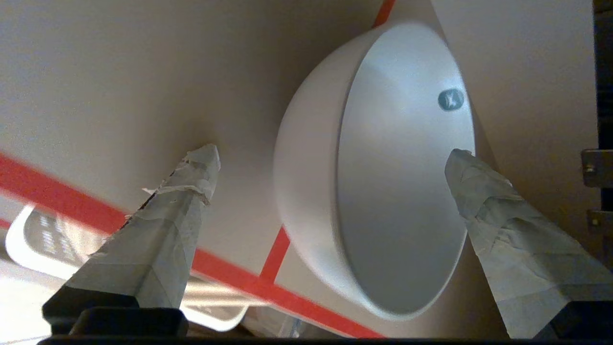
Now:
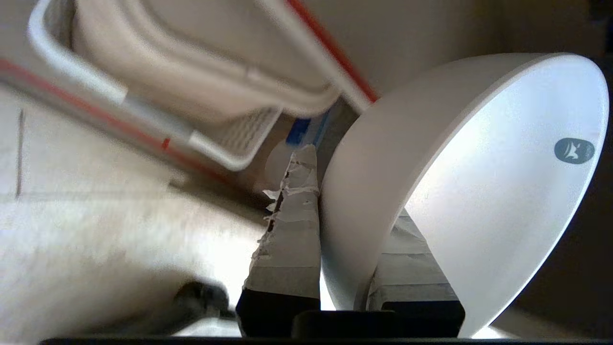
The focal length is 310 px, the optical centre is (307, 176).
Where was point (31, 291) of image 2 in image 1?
out of view
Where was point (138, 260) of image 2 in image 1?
out of view
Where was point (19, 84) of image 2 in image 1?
out of view
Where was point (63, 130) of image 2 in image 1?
hidden
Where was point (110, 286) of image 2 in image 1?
out of view
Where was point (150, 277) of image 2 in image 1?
out of view
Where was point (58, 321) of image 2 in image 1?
out of view
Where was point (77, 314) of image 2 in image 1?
out of view
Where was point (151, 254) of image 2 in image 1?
out of view
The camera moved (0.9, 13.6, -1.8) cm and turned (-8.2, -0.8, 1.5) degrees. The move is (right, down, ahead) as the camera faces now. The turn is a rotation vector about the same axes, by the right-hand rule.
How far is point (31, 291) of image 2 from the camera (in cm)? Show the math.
Same point in image 1: out of view, so can't triangulate
Depth by eye: about 48.9 cm
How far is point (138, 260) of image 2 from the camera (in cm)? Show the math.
Same point in image 1: out of view, so can't triangulate
Depth by eye: about 59.8 cm
